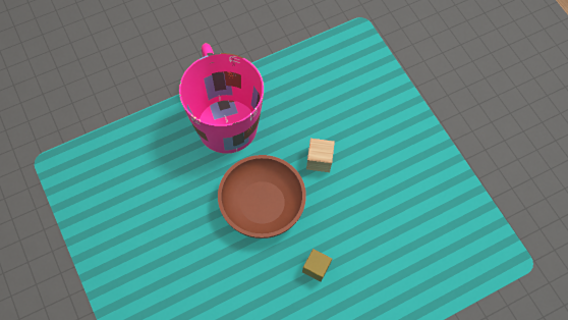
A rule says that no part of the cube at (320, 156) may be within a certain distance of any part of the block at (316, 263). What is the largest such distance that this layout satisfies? Approx. 9.3 centimeters.
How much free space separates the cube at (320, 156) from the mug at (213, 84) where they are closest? Approx. 5.7 centimeters.
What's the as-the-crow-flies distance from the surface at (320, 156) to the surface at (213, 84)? Approx. 14.0 centimeters.
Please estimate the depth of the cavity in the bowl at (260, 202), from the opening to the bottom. Approx. 2.1 centimeters.
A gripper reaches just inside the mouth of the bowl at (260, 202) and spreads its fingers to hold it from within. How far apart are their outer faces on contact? Approx. 8.2 centimeters.
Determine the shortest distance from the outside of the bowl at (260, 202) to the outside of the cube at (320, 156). Approx. 1.6 centimeters.
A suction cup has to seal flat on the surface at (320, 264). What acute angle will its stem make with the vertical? Approx. 0°.
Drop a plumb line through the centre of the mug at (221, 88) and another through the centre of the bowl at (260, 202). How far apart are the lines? Approx. 9.9 centimeters.
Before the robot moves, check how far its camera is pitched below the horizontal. Approx. 65°.
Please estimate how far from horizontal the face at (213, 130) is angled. Approx. 85°.
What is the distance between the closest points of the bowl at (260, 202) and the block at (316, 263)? Approx. 3.1 centimeters.
